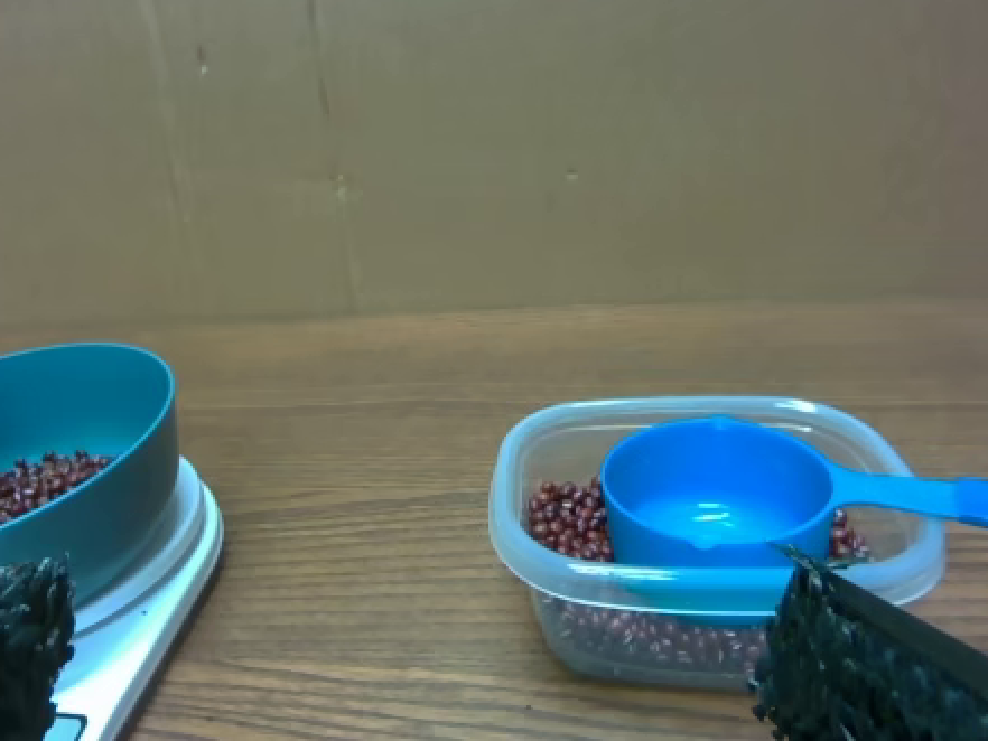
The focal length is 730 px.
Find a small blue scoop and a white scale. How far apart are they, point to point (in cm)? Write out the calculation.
Small blue scoop: pixel (720, 491), depth ≈ 32.3 cm
White scale: pixel (133, 618), depth ≈ 31.4 cm
Gap across the image ≈ 26.4 cm
Depth gap = 32.3 - 31.4 = 0.9 cm
Straight-line distance = √(gap across the image² + depth gap²) = √(26.4² + 0.9²) = 26.4 cm
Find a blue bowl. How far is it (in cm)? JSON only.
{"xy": [68, 397], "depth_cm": 39.5}
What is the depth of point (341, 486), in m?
0.425
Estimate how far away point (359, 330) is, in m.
0.623
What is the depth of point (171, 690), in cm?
30.6
